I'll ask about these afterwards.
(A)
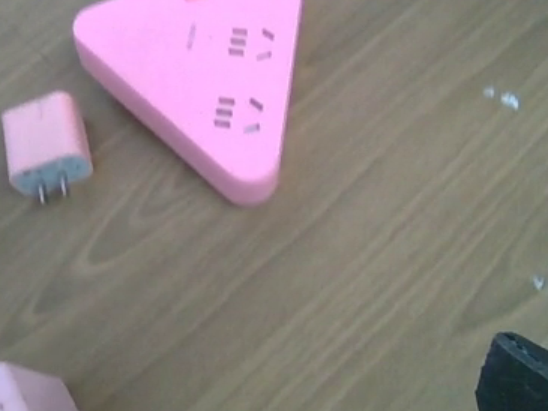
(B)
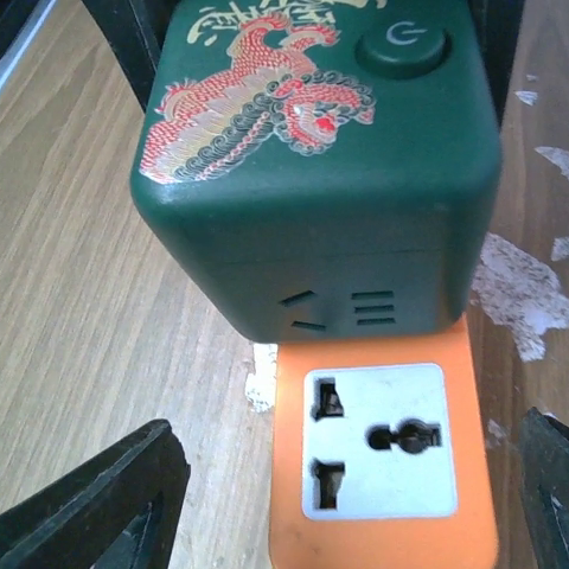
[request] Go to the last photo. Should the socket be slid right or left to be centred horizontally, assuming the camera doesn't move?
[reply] left
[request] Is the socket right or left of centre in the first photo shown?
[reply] left
